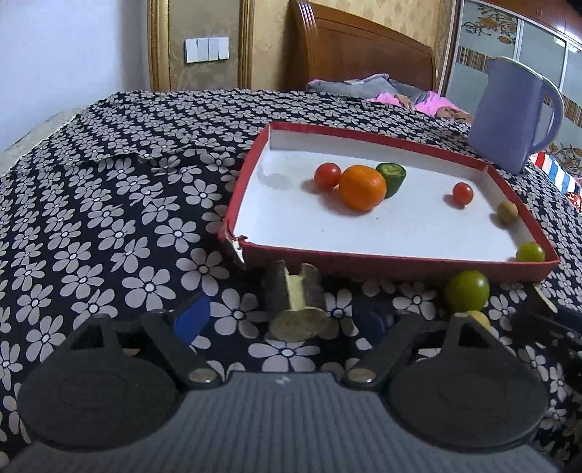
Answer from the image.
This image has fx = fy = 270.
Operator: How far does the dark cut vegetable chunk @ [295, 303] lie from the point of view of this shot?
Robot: Approximately 5.3 in.
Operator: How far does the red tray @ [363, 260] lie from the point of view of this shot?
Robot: Approximately 6.3 in.
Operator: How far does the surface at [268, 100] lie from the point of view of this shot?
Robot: Approximately 20.5 in.
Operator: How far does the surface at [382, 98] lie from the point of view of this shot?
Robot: Approximately 36.5 in.
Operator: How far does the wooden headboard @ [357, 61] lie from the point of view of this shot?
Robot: Approximately 48.5 in.
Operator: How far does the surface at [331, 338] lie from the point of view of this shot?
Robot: Approximately 5.8 in.
